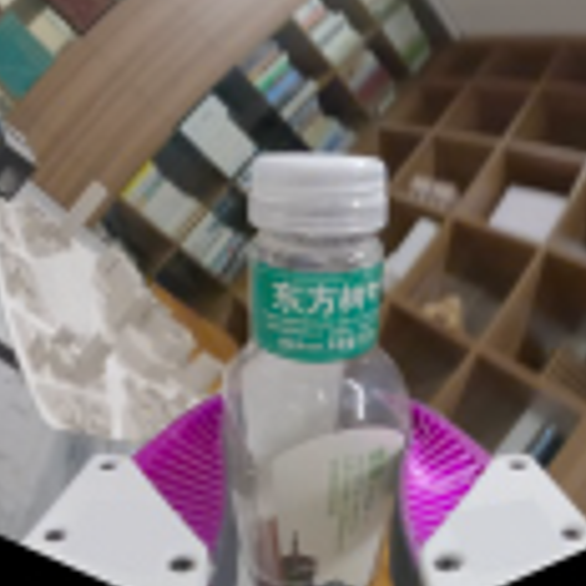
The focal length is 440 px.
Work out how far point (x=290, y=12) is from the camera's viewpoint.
about 2.24 metres
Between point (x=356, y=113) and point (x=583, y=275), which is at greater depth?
point (x=356, y=113)
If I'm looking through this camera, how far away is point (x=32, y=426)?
about 0.46 metres
